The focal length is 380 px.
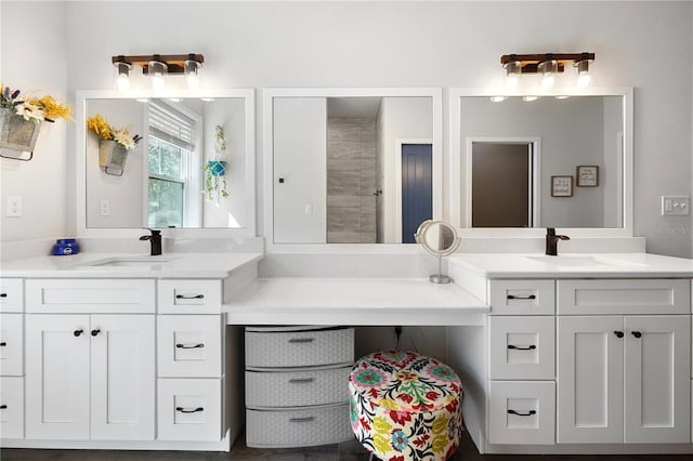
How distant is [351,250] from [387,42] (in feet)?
3.81

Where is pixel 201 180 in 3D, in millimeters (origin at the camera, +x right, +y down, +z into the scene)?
(-806, -281, 2092)

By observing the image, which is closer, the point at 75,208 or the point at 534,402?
the point at 534,402

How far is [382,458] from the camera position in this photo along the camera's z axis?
1.42 meters

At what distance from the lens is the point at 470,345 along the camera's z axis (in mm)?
1720

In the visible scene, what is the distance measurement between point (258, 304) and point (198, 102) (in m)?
1.23

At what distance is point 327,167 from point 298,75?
537mm

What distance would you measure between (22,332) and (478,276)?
1.92m

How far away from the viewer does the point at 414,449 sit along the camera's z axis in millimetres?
1370

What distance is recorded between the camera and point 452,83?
6.81ft

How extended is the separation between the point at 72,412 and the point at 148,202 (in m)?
1.06

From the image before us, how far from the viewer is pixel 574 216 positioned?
2.09 meters

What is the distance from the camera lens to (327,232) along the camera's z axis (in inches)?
81.9

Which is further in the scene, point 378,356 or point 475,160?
point 475,160

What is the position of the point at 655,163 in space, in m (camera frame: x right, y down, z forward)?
(1.71, -0.37, 2.08)

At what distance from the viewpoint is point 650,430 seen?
1.53 m

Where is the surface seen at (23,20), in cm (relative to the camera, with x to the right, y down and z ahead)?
(-158, -103, 184)

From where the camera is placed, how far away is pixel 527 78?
2.08 meters

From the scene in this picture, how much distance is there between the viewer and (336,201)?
2059mm

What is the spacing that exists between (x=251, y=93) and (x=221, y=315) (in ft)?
4.01

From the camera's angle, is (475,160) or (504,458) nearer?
(504,458)
